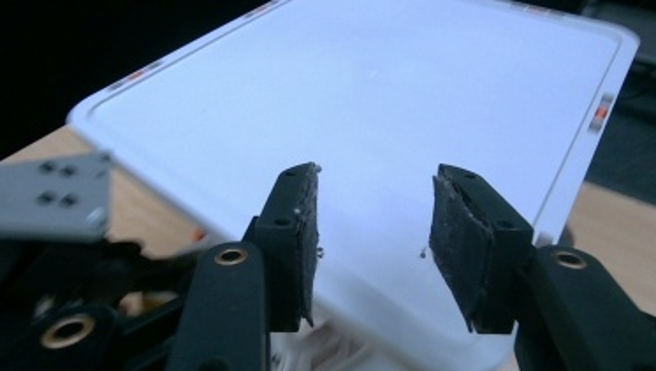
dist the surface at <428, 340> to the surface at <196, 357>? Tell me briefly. A string stretched from the surface at <428, 340> to the surface at <196, 357> would measure 8.6 centimeters.
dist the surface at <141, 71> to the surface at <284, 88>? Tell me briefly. A string stretched from the surface at <141, 71> to the surface at <284, 88> would measure 9.2 centimeters.
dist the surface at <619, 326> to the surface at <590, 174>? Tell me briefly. A string stretched from the surface at <619, 326> to the surface at <590, 174> would measure 143.3 centimeters.
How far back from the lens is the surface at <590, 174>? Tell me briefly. In this image, the depth of the surface at <590, 174> is roughly 122.3 centimeters.
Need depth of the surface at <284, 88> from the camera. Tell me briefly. The distance from the camera to the surface at <284, 88> is 21.9 centimeters.
